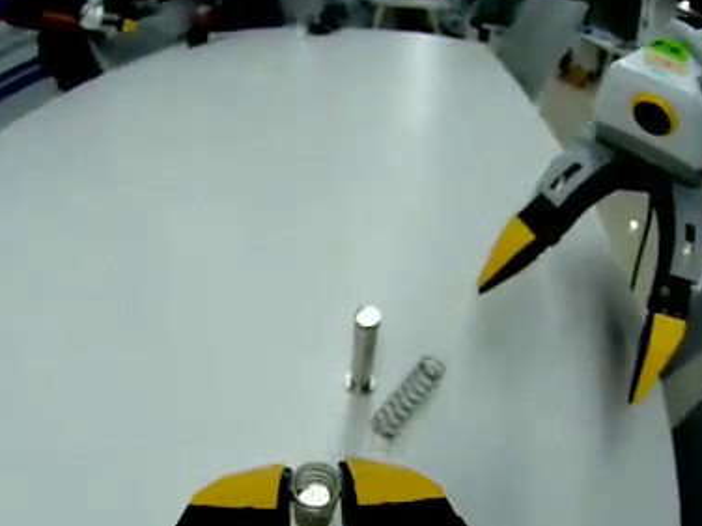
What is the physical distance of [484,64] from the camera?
952mm

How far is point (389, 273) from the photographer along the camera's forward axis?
28.7 centimetres

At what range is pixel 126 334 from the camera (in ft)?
0.756

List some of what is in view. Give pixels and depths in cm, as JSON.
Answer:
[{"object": "loose spring", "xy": [409, 396], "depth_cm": 20.2}]

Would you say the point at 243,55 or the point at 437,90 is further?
the point at 243,55

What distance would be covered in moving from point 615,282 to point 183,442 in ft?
1.136

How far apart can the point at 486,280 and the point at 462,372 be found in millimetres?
56

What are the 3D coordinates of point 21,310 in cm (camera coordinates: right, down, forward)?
(-26.4, 3.6, 23.7)

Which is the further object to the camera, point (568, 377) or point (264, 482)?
point (568, 377)

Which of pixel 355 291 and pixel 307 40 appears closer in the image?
pixel 355 291

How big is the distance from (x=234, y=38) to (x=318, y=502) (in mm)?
1518

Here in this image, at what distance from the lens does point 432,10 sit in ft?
13.085

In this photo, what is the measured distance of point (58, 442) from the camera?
0.164 meters

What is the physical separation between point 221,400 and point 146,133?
470 millimetres

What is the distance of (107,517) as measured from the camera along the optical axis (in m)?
0.139

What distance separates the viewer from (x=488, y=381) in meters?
0.219

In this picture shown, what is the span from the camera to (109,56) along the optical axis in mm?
968

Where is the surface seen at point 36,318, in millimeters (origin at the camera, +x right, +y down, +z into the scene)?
(-241, 41, 233)
